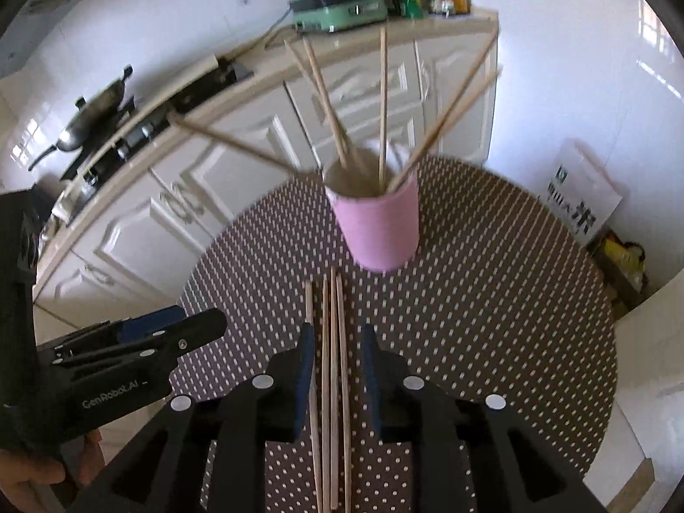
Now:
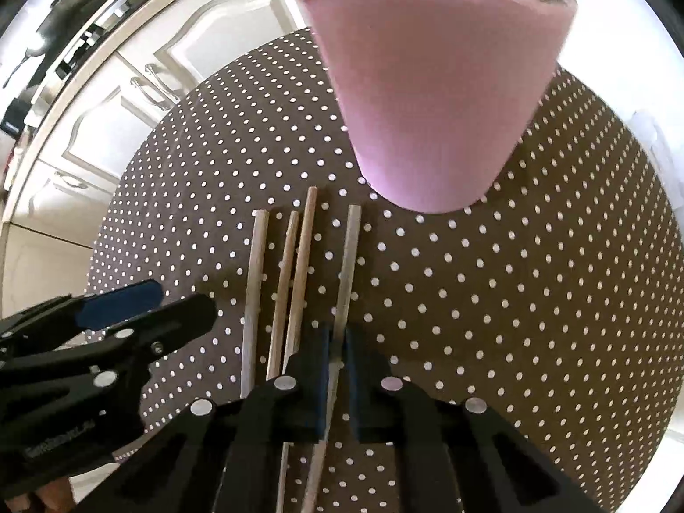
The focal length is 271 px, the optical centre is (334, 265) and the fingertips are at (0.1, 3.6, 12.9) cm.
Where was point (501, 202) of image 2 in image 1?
[428, 250]
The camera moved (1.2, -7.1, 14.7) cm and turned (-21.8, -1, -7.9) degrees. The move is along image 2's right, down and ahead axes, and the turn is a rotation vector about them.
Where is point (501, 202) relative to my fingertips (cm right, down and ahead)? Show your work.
Match in image 1: (428, 250)
Lens distortion: too large to triangulate
Depth ≈ 11.1 cm
Right of the camera ≈ 8.1 cm
Down from the camera ≈ -3.1 cm
Offset = (right, down, depth) - fingertips = (8.1, -3.1, 11.1) - (0.1, 3.6, 12.9) = (8.0, -6.7, -1.8) cm
If I closed now, would that point be between the fingertips? no
